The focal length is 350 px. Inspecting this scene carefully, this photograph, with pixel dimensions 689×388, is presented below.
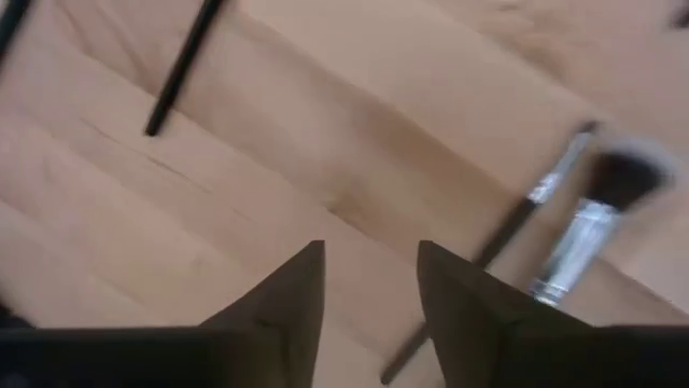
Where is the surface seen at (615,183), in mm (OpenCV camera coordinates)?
(109, -5, 137)

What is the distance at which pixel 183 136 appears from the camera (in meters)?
0.160

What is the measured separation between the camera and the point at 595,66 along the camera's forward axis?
132mm

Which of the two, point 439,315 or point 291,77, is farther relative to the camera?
point 291,77

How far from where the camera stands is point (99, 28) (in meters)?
0.156

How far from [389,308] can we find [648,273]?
0.356ft

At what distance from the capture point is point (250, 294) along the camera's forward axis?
6.9 centimetres

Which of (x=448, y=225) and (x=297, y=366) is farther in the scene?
(x=448, y=225)

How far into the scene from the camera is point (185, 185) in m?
0.164

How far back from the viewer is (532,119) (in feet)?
0.453

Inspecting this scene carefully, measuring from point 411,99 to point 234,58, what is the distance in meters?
0.078

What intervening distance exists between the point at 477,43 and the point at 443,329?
109mm

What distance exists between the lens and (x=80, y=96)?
163mm

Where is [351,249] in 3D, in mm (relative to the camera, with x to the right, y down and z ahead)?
(5, 24, 159)

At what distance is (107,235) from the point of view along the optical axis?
176 millimetres

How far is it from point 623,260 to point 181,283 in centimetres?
20.1

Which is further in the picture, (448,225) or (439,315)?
(448,225)

